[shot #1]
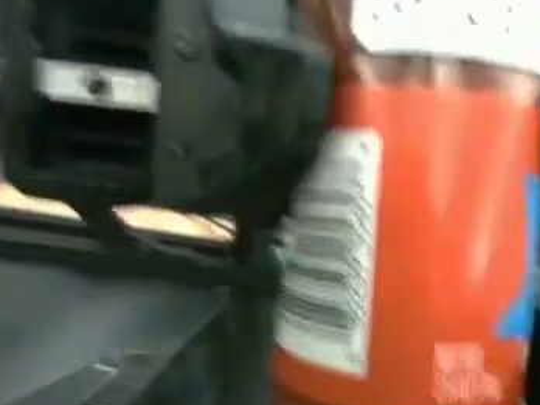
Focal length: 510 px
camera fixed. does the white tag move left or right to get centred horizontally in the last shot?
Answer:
left
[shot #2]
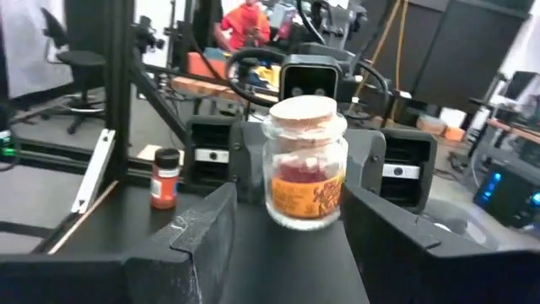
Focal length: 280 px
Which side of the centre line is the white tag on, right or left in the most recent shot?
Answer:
left
